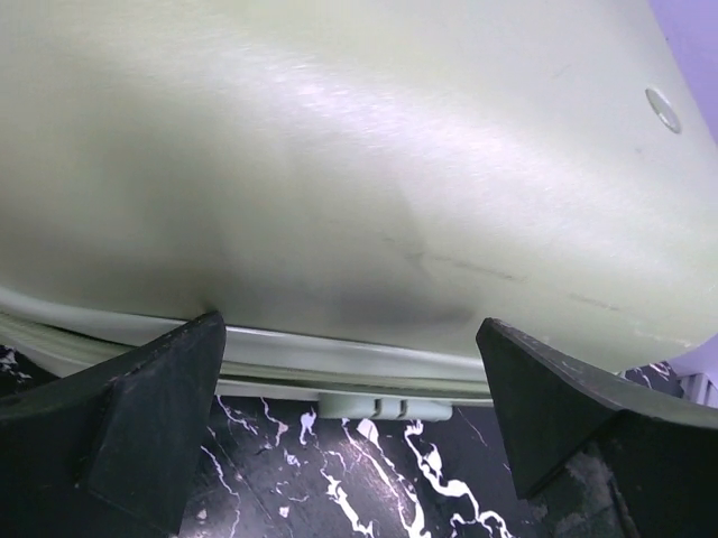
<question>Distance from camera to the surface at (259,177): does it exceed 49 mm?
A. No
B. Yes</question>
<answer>B</answer>
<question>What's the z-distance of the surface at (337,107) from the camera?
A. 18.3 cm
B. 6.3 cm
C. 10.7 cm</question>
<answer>C</answer>
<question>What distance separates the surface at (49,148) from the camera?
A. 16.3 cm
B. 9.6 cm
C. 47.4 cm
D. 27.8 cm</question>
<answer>B</answer>
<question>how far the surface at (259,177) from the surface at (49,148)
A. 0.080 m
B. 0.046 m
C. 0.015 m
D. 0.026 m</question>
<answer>B</answer>
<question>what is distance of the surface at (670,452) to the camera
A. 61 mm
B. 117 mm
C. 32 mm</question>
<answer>A</answer>
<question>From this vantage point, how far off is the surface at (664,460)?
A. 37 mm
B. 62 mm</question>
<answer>B</answer>
